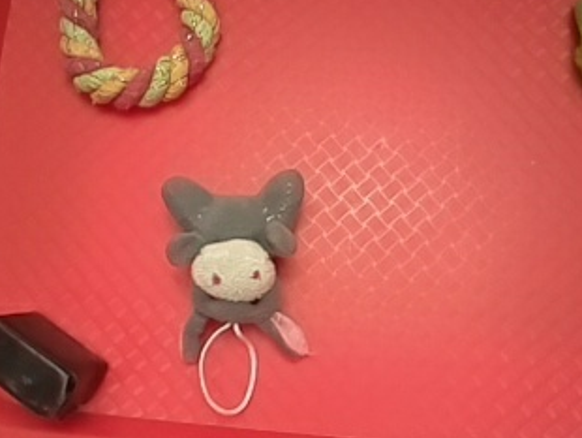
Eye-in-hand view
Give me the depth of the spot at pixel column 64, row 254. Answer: 29.4 cm.
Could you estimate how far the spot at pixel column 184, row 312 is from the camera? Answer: 28.5 cm.
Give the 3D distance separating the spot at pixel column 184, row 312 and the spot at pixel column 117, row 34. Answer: 14.1 cm.
